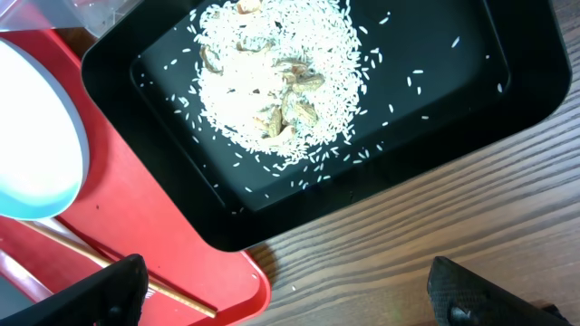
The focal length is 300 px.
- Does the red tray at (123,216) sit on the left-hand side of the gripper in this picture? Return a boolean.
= True
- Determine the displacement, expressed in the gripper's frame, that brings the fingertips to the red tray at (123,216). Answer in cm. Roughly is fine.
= left by 17, down by 11, forward by 18
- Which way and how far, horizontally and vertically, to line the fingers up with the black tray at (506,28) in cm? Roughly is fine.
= right by 14, up by 7
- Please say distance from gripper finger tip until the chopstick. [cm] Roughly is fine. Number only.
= 34
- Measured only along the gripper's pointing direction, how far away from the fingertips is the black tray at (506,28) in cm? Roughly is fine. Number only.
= 13
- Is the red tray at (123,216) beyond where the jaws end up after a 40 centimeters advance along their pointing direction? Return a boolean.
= False
